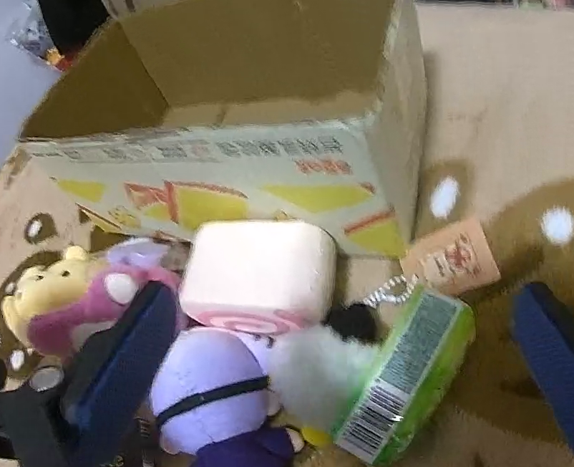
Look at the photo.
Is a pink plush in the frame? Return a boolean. True
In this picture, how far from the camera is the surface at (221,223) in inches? Approx. 10.3 in.
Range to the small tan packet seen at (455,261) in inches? Approx. 8.8 in.
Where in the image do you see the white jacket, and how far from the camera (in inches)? I don't see any white jacket in this image.
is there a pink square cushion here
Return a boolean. True
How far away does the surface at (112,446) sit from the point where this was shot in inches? Approx. 3.0 in.
